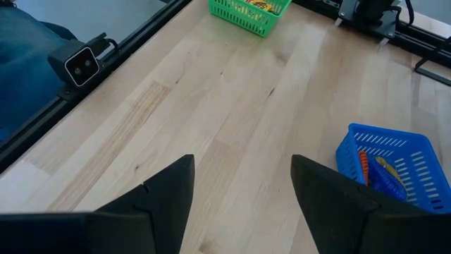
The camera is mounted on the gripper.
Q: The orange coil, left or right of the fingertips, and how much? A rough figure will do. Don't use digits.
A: Six inches right
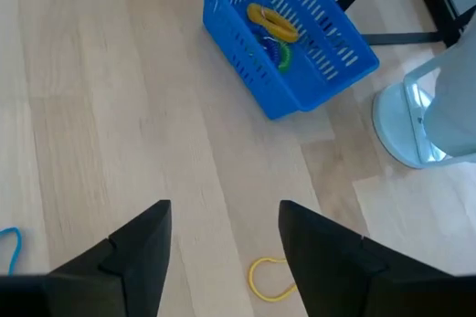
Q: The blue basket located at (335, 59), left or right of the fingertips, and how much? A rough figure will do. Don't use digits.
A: Five inches right
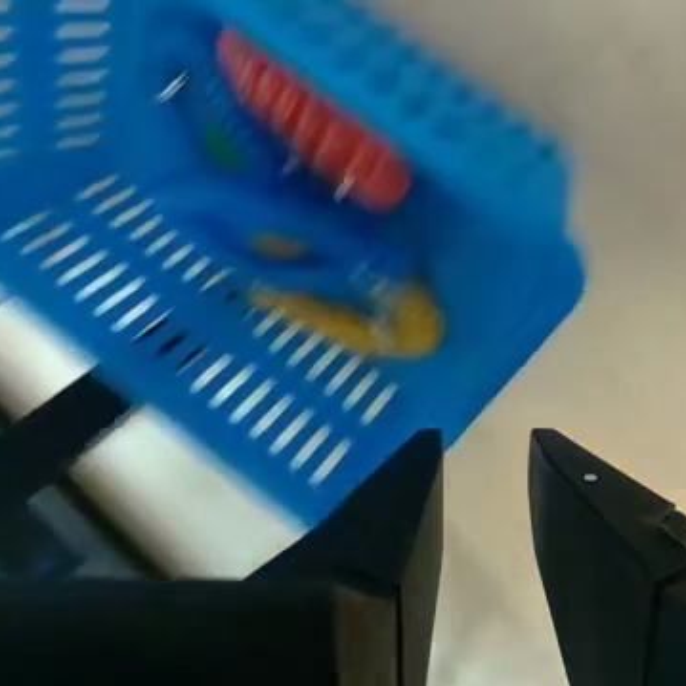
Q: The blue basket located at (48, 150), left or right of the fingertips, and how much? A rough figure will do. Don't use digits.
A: Five inches left
